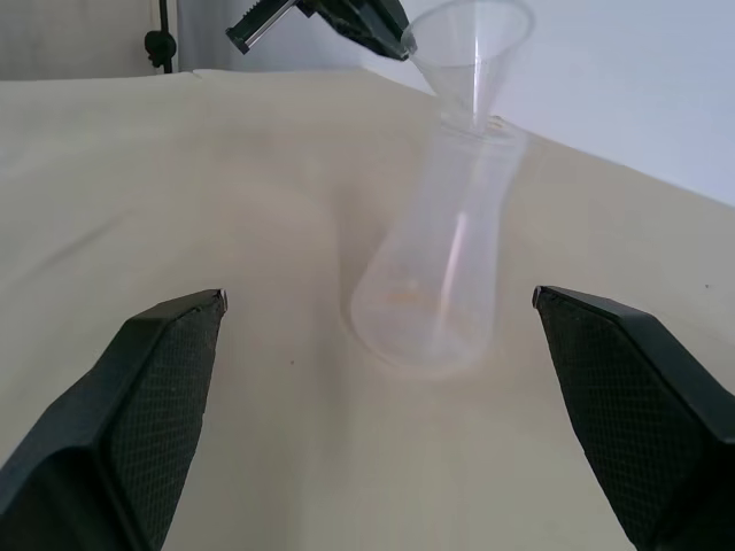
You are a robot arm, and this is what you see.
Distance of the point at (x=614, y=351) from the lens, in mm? 72
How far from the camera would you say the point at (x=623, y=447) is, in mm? 70
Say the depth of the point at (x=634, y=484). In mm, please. 67
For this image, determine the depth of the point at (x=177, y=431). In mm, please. 73
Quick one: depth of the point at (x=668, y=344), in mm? 68
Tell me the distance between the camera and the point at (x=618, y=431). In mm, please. 70
